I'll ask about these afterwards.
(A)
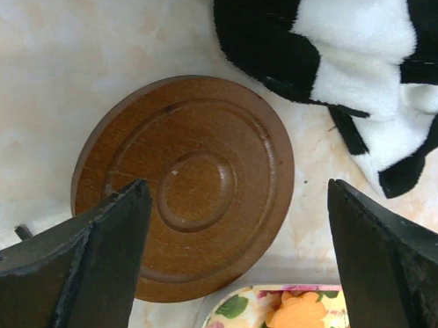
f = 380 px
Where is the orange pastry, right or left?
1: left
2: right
2
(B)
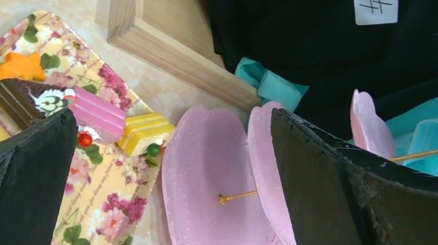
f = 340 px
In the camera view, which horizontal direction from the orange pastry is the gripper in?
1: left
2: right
2
